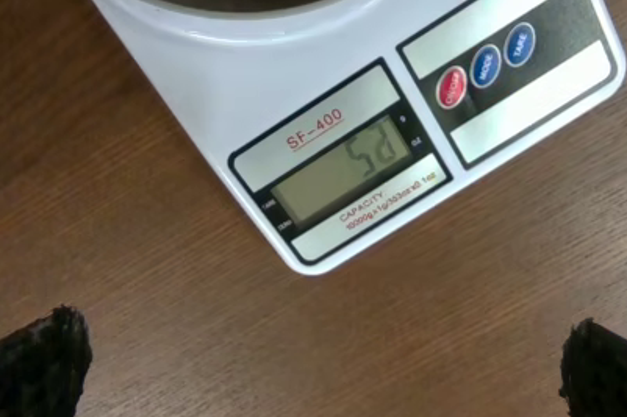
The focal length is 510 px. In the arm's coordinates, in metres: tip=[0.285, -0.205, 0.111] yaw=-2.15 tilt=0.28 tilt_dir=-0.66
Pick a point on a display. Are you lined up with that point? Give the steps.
Display: at (360, 174)
Spot straight below the gripper: (327, 207)
Gap right in the picture: about 0.012 m
Gap up in the picture: about 0.013 m
Picture right, in the arm's axes = (cos(yaw), sin(yaw)) = (cos(-2.15), sin(-2.15)) = (-0.547, -0.837)
Picture up, in the arm's axes = (-sin(yaw), cos(yaw)) = (0.837, -0.547)
Move = gap right * picture right + gap up * picture up = 0.012 * (-0.547, -0.837) + 0.013 * (0.837, -0.547) = (0.004, -0.017) m
Target = tip + move = (0.285, -0.205) + (0.004, -0.017) = (0.289, -0.222) m
Length of the move = sqrt(0.004^2 + (-0.017)^2) = 0.017 m
Lined up (within 0.02 m)? 0.017 < 0.02, so yes
